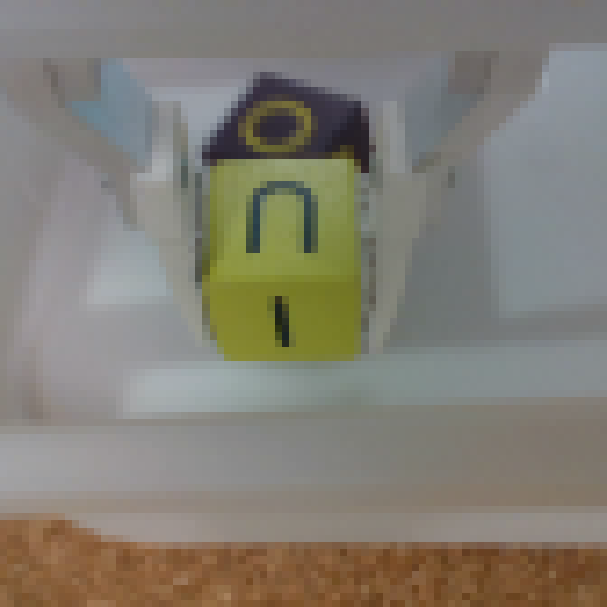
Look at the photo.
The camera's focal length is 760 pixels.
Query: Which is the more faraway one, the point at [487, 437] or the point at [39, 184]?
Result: The point at [39, 184]
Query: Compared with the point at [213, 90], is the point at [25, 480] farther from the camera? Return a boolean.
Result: False
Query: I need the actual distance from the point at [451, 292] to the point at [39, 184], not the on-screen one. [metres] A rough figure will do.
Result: 0.15 m
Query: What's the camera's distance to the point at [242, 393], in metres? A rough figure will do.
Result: 0.21 m
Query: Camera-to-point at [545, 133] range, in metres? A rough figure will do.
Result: 0.24 m
